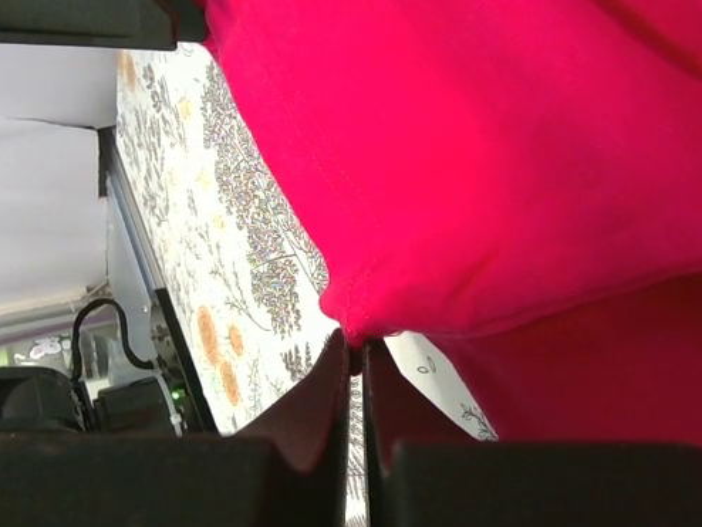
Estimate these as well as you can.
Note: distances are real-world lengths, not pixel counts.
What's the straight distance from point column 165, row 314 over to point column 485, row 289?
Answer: Approximately 15.0 inches
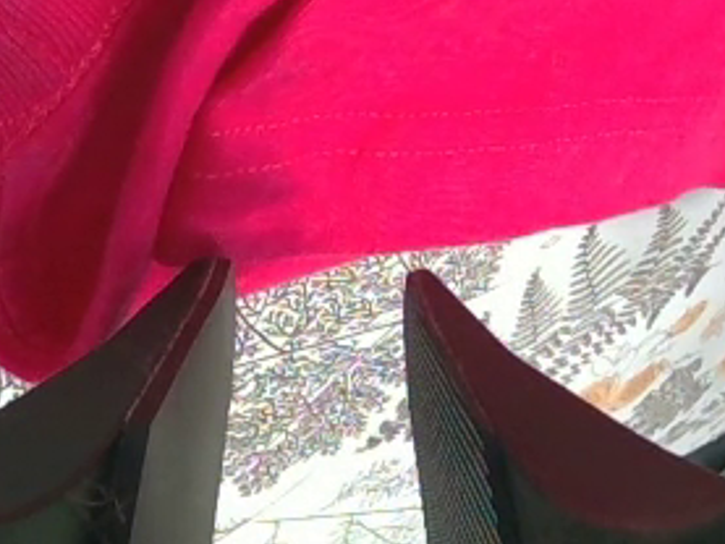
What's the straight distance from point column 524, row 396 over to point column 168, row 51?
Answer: Approximately 2.4 inches
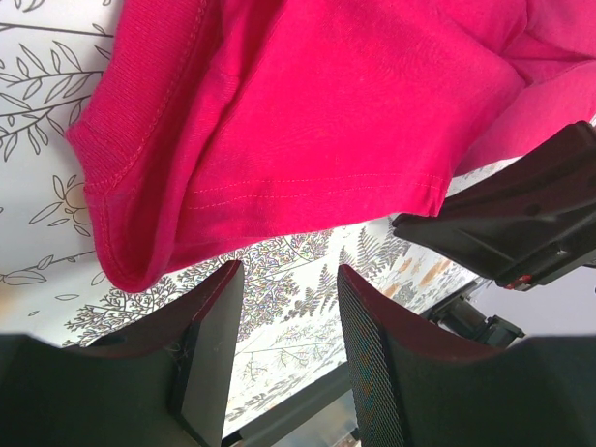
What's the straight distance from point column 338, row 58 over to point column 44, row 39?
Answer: Approximately 3.4 inches
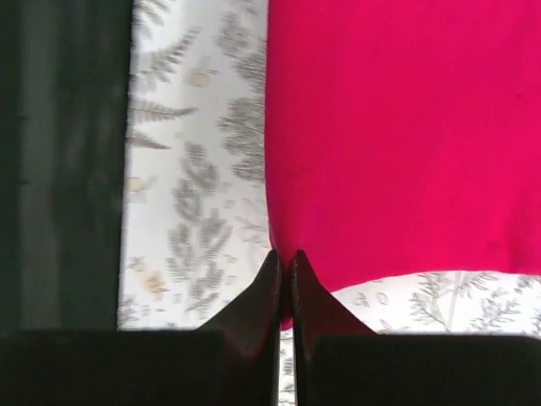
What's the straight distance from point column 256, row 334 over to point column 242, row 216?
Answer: Approximately 6.7 inches
